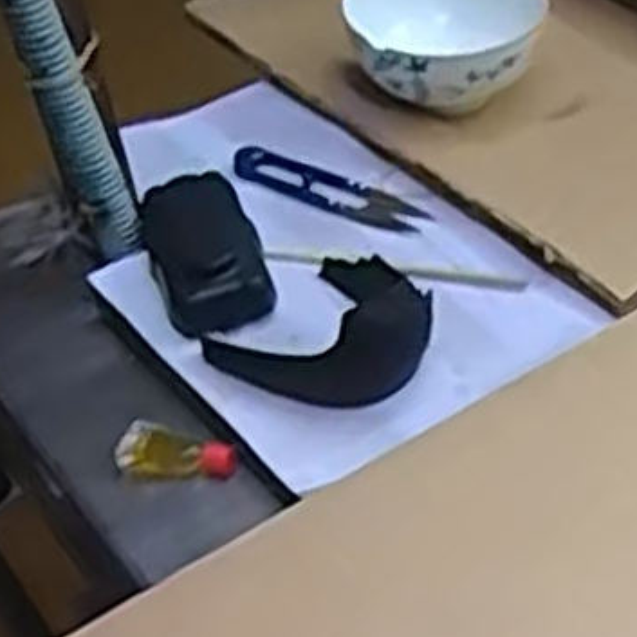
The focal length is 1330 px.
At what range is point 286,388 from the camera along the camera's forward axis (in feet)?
1.996

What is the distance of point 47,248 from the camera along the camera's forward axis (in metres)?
0.743

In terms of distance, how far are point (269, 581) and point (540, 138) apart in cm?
34.5

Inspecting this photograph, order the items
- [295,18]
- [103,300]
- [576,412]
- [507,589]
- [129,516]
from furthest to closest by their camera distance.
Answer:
[295,18] > [103,300] > [129,516] > [576,412] > [507,589]

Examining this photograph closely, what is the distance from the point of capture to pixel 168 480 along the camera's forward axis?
24.20 inches

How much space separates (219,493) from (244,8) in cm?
42.2

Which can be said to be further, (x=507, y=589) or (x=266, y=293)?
(x=266, y=293)

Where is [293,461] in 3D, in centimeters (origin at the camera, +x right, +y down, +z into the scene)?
(-1.1, 6.2, 57.8)

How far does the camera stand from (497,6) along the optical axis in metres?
0.772

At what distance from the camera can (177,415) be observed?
0.626 metres

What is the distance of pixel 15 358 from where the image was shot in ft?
2.245

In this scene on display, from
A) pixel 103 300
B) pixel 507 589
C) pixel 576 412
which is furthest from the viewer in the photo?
pixel 103 300

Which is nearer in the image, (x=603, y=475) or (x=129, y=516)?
(x=603, y=475)

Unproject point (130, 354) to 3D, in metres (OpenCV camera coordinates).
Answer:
(-0.091, 0.018, 0.668)

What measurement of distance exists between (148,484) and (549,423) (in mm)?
194

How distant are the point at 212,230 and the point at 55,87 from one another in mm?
99

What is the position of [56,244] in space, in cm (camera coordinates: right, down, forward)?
(-13.9, -3.9, 73.9)

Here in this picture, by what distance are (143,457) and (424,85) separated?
0.259 meters

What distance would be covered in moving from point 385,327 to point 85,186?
0.183m

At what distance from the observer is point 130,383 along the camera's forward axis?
0.651 metres

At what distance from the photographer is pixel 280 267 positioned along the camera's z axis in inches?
27.08

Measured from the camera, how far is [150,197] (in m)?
0.707

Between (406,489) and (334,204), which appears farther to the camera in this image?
(334,204)
